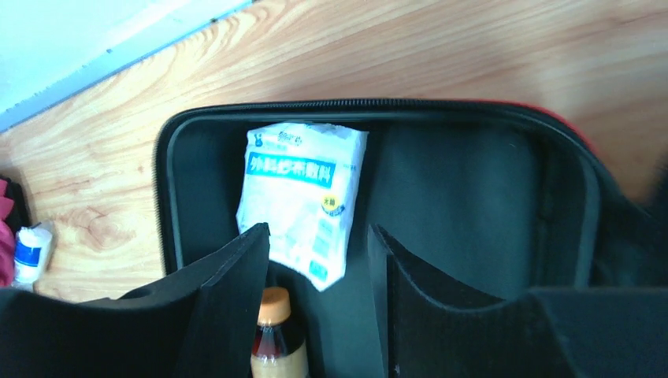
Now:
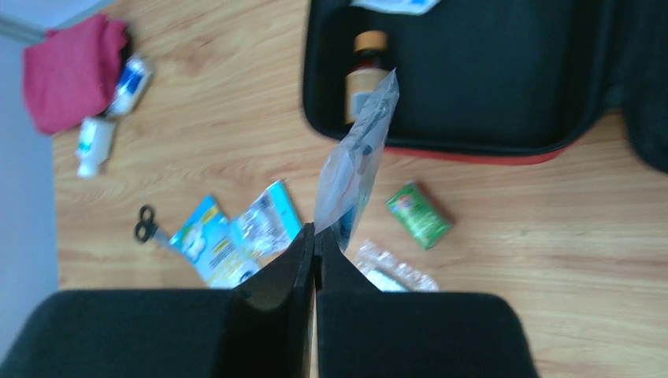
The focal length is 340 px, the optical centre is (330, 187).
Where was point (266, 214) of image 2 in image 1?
out of view
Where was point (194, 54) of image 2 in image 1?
[92, 225]
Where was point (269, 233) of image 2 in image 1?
out of view
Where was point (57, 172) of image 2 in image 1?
out of view
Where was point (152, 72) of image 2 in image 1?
[52, 235]
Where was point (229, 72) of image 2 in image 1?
[132, 258]
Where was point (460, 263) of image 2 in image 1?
out of view
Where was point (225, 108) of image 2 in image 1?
hidden
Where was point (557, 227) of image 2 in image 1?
out of view
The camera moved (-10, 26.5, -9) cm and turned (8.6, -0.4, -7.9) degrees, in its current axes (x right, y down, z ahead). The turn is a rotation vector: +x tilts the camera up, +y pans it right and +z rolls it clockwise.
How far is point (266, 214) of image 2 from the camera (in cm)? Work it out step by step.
In image 1: out of view, so can't triangulate
Depth by eye ≈ 41.8 cm
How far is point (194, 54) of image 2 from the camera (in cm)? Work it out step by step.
In image 1: (92, 225)
Lens distortion: small
With the camera's turn undone = (92, 225) rotated by (-8.6, 0.4, 7.9) degrees = (84, 243)
Shift in y = 243 - 54 = 189 px
Pixels from centre = 243 - 187 = 56 px
Depth = (focal length * move down - pixels from centre * move ahead) / shift = (340 * 26.5 - 56 * (-9)) / 189 = (9010 - (-504)) / 189 = 9514 / 189 = 50.3 cm
